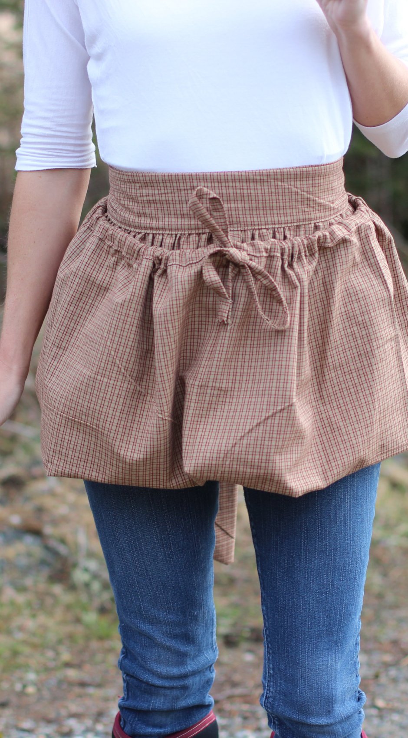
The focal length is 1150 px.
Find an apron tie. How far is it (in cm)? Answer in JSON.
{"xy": [234, 262], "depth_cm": 142.4}
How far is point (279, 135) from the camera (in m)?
1.421
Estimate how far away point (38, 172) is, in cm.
165.3
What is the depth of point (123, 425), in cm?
148.3
